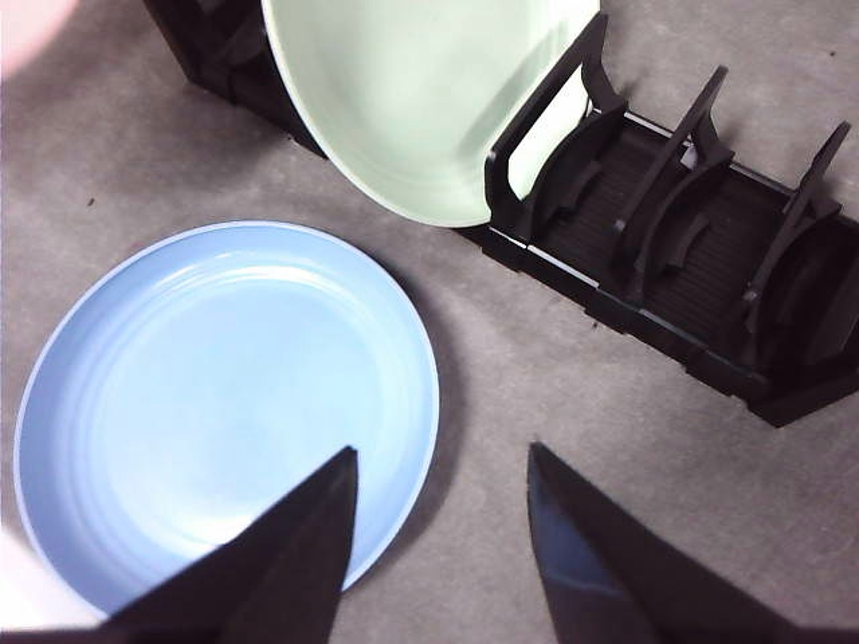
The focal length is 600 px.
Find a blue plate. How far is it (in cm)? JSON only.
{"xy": [222, 395], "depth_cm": 31.0}
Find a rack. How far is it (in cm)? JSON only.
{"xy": [671, 228], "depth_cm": 31.8}
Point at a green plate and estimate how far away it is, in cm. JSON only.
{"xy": [418, 94], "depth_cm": 30.3}
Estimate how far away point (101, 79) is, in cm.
39.5
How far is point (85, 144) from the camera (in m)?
0.38
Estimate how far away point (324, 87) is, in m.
0.26
